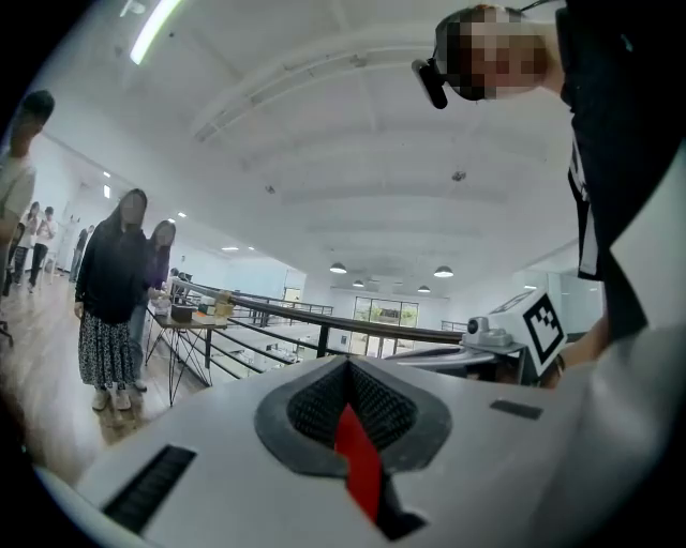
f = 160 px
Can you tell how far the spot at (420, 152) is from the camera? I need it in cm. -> 215.0
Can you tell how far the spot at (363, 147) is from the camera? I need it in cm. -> 227.8
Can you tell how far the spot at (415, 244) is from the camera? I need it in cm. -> 461.2
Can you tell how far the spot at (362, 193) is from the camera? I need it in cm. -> 328.1
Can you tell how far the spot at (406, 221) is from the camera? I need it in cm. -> 380.8
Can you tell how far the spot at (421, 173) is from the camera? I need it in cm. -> 254.0
